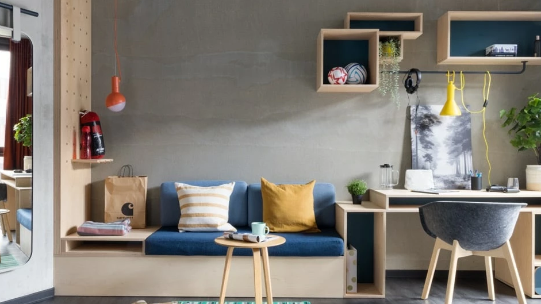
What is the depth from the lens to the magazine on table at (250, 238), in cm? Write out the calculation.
Edges: (223, 234), (270, 240)
Physical span across the view: about 31.2 cm
Apparent span = sqrt((270 - 223)^2 + (240 - 234)^2) = 47 px
Focal length: about 490 px
Depth = focal length * physical span / apparent span = 490 * 31.2 / 47 = 325.3 cm
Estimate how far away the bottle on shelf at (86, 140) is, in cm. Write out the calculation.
Edges: (86, 125), (86, 159)
Physical span across the view: about 28.6 cm
Apparent span = 159 - 125 = 34 px
Depth = focal length * physical span / apparent span = 490 * 28.6 / 34 = 412.2 cm
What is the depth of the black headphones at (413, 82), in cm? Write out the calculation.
Edges: (416, 68), (408, 94)
Physical span across the view: about 23.8 cm
Apparent span = sqrt((416 - 408)^2 + (94 - 68)^2) = 27 px
Depth = focal length * physical span / apparent span = 490 * 23.8 / 27 = 431.9 cm
